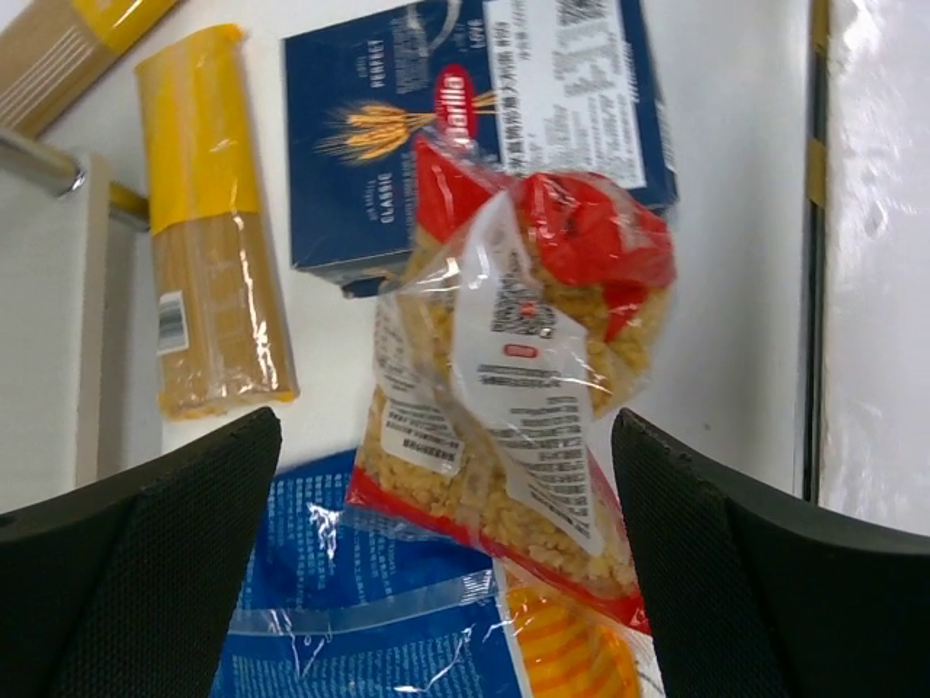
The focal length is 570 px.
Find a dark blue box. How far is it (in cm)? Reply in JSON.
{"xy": [372, 79], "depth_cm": 31.0}
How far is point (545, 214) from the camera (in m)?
0.22
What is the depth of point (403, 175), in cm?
29.8
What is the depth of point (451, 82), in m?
0.30
